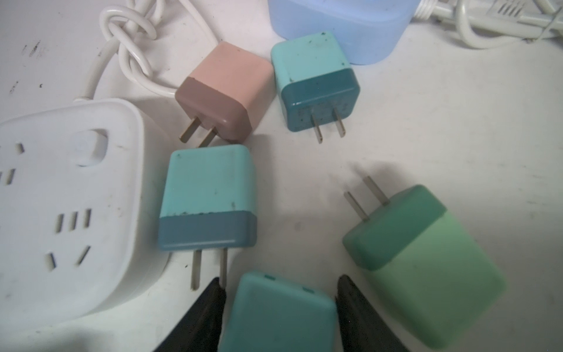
If the items were listed from top to bottom as they appear in the image, would the teal plug @ [317, 84] come before the green plug @ [432, 276]? yes
Suppose the teal plug @ [317, 84] and the green plug @ [432, 276] swapped positions. From the camera's view, which side of the green plug @ [432, 276] would the teal plug @ [317, 84] sit on, left or right? right
A person stands across from the camera looking straight at it. To that person, is the green plug @ [432, 276] on the left or right side of the teal plug @ [317, 84]? left
